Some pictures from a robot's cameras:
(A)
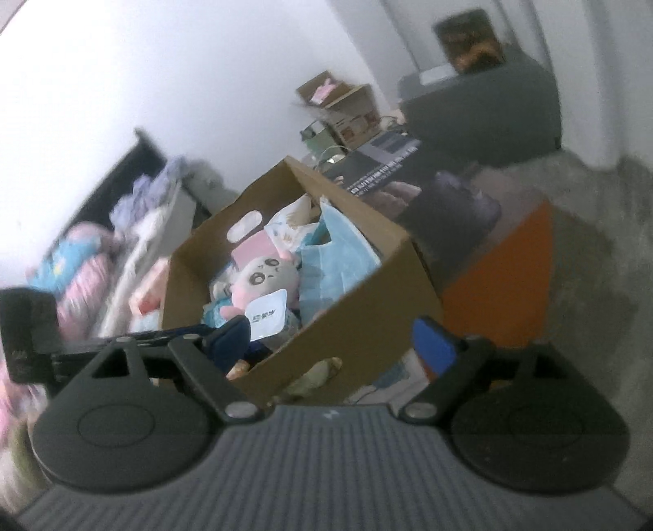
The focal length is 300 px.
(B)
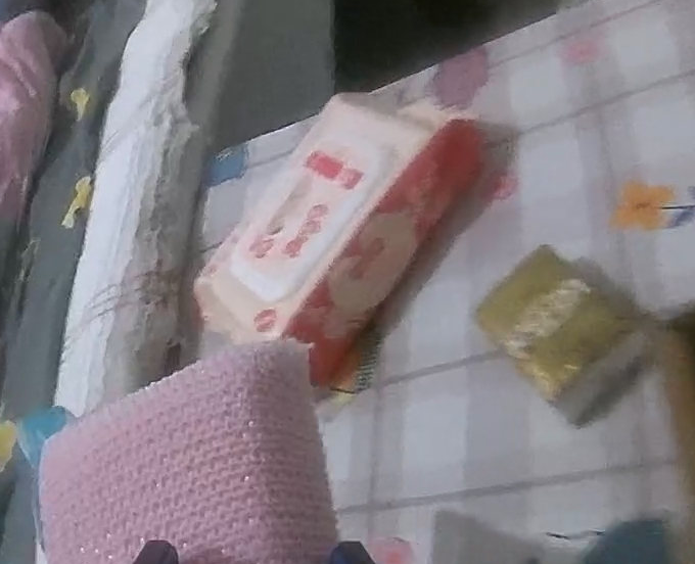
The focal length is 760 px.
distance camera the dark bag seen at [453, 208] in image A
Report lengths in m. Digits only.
0.48

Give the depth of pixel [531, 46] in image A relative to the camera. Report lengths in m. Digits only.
0.69

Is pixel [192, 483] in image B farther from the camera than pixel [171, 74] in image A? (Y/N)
N.

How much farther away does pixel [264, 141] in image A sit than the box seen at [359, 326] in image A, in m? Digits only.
1.73

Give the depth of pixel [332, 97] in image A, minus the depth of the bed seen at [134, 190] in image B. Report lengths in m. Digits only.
1.00

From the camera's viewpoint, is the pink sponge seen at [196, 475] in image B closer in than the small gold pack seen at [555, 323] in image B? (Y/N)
Y.

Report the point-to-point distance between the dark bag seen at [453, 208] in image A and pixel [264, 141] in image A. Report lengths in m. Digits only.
1.76

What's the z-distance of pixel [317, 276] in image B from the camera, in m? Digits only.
0.43

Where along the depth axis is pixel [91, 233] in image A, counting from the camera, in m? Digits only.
1.43

